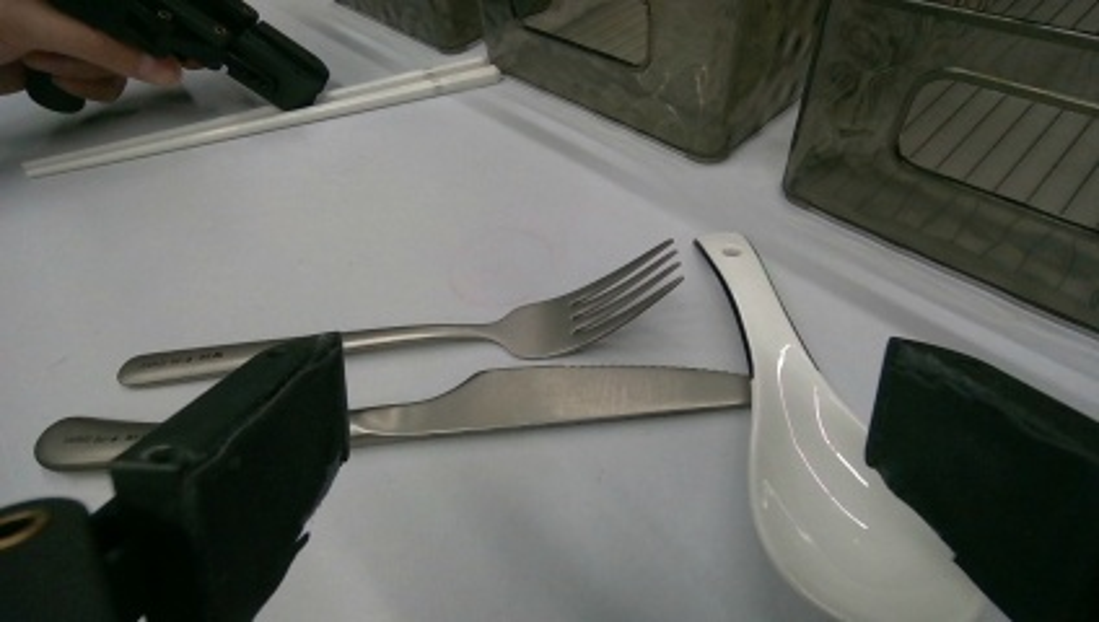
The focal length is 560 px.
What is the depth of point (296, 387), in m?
0.072
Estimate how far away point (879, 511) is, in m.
0.124
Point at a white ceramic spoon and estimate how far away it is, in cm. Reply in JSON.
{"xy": [856, 550], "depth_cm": 12.0}
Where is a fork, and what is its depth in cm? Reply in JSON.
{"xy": [550, 327], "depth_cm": 18.2}
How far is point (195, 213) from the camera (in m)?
0.250
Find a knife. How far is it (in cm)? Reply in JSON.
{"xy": [514, 397], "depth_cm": 16.7}
